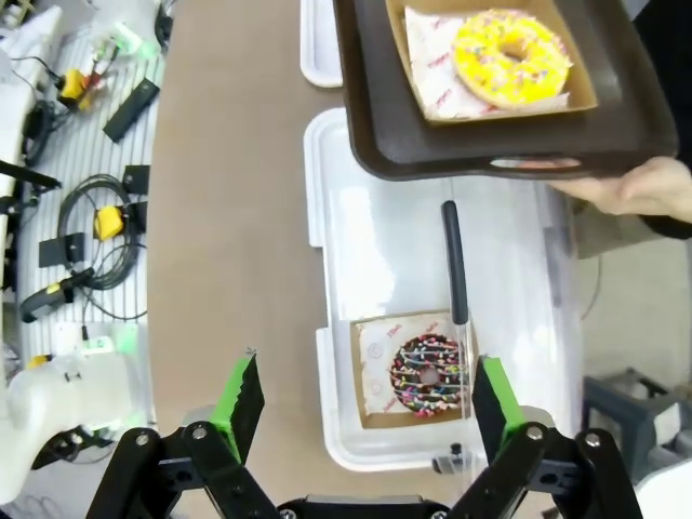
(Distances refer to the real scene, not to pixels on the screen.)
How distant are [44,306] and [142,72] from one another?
546mm

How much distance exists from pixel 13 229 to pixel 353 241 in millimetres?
847

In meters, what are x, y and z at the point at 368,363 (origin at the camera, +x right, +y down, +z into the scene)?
(0.024, 0.112, 0.450)

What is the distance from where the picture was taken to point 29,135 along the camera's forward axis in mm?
707

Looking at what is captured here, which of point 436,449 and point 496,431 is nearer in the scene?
point 496,431

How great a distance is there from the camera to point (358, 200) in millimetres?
490

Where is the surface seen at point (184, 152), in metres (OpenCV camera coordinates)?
(-0.239, -0.167, 0.532)

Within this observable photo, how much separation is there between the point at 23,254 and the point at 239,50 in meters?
0.686

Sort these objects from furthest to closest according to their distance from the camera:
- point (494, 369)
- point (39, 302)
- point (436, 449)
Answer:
point (39, 302) > point (436, 449) > point (494, 369)

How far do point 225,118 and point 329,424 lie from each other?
0.439 metres

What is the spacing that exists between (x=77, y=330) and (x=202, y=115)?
494 mm

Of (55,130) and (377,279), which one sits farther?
(55,130)

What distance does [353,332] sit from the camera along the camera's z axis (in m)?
0.455

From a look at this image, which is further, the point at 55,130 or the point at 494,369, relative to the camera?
the point at 55,130

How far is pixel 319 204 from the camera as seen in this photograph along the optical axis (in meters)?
0.477

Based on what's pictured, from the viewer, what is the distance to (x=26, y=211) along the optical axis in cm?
71.3

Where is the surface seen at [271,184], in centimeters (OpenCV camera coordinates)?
(-10.0, -11.0, 51.0)

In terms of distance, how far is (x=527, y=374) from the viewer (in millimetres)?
448

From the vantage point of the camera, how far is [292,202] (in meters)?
0.504

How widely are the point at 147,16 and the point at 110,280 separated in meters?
0.584

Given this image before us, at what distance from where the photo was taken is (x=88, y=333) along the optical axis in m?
0.646

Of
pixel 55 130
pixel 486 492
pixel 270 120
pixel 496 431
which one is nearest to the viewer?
pixel 486 492

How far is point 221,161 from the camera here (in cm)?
52.3
